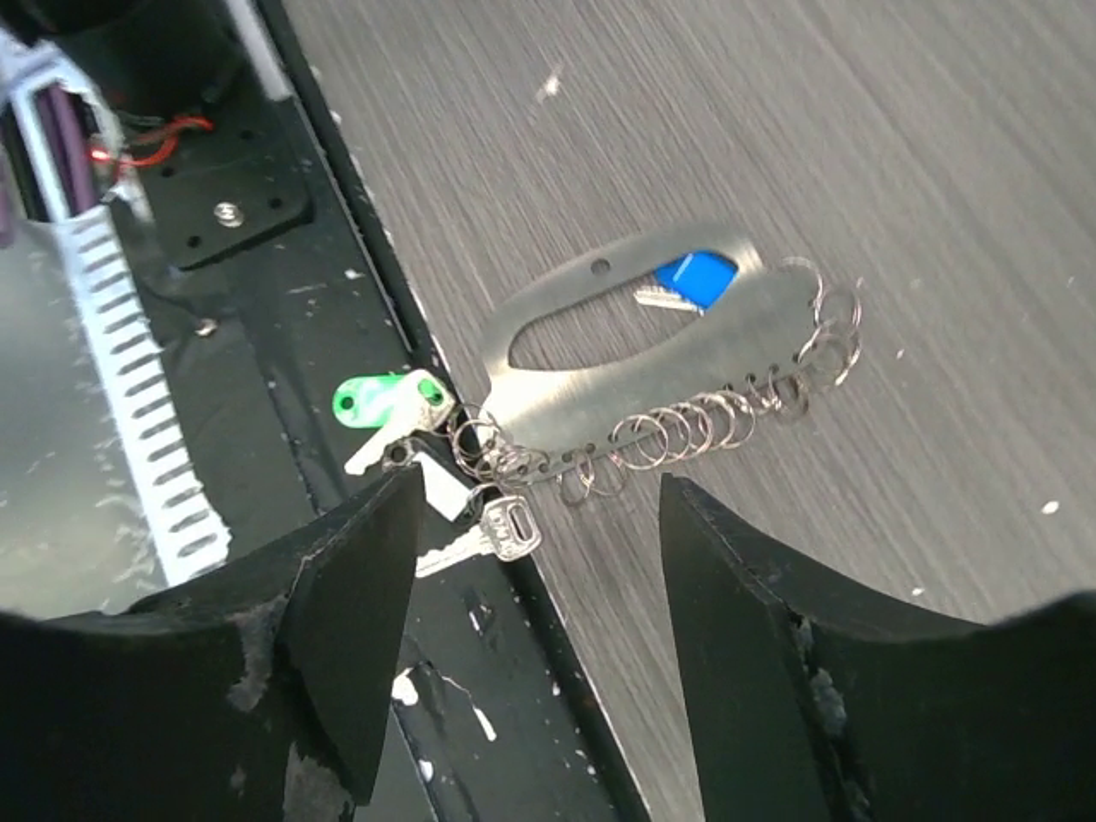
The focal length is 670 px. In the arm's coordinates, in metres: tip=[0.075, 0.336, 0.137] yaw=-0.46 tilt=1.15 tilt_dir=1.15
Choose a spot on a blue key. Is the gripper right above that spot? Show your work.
Blue key: pixel (702, 274)
Going straight down, the gripper lands at: (573, 538)
Offset right in the picture ≈ 0.055 m
Offset up in the picture ≈ 0.109 m
Picture right, in the arm's axes = (cos(yaw), sin(yaw)) = (cos(-0.46), sin(-0.46)) = (0.896, -0.444)
Picture up, in the arm's axes = (-sin(yaw), cos(yaw)) = (0.444, 0.896)
Move = offset right × picture right + offset up × picture up = 0.055 × (0.896, -0.444) + 0.109 × (0.444, 0.896) = (0.098, 0.073) m
Goal = tip + move = (0.075, 0.336) + (0.098, 0.073) = (0.173, 0.409) m
Length of the move = √(0.098² + 0.073²) = 0.122 m
Lined up (within 0.02 m)? 0.122 ≥ 0.02, so no
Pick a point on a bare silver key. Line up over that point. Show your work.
Bare silver key: pixel (507, 531)
Going straight down, the gripper lands at: (573, 538)
Offset right in the picture ≈ -0.026 m
Offset up in the picture ≈ 0.003 m
Picture right, in the arm's axes = (cos(yaw), sin(yaw)) = (cos(-0.46), sin(-0.46)) = (0.896, -0.444)
Picture up, in the arm's axes = (-sin(yaw), cos(yaw)) = (0.444, 0.896)
Move = offset right × picture right + offset up × picture up = -0.026 × (0.896, -0.444) + 0.003 × (0.444, 0.896) = (-0.022, 0.014) m
Goal = tip + move = (0.075, 0.336) + (-0.022, 0.014) = (0.053, 0.350) m
Length of the move = √((-0.022)² + 0.014²) = 0.026 m
Already lined up (within 0.02 m)? 0.026 ≥ 0.02, so no
